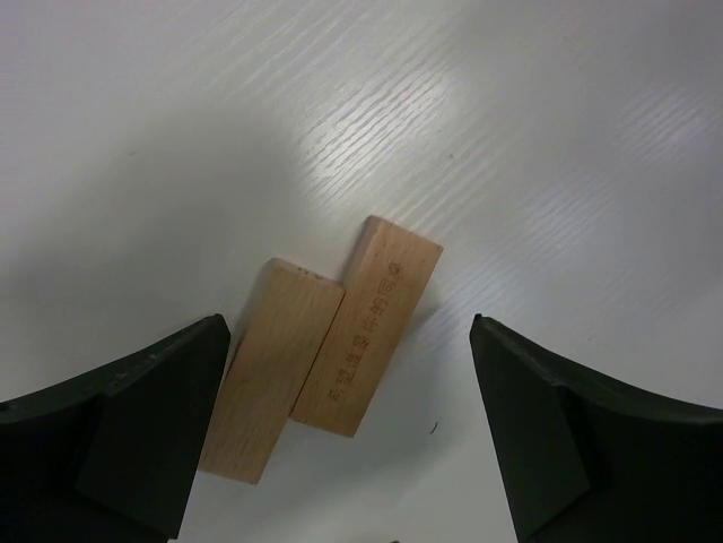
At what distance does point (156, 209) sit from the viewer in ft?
0.449

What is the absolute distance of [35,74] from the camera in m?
0.123

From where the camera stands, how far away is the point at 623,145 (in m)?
0.166

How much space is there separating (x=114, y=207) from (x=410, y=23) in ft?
0.359

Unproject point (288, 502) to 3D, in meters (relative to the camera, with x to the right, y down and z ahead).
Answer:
(-0.029, 0.088, 0.167)

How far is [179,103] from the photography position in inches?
5.20

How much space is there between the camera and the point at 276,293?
13.9 cm

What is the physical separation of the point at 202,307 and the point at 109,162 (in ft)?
0.171

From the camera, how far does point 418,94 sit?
0.481 feet

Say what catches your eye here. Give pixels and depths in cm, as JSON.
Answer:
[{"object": "plain bar", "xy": [275, 368], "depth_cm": 14.3}, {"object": "lettered bar", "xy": [364, 339], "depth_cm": 14.8}, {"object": "table", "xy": [542, 135], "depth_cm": 15.9}]

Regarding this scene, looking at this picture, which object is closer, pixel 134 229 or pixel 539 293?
pixel 134 229

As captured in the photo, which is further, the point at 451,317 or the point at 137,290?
the point at 451,317

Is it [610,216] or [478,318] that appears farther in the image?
[610,216]

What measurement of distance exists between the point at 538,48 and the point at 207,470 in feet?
0.596

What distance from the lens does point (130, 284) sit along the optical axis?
0.458ft

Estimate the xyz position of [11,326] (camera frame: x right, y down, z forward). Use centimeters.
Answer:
(-10.9, 1.7, 13.5)

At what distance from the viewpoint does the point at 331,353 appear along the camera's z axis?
14.6cm

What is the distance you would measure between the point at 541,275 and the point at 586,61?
0.078 metres
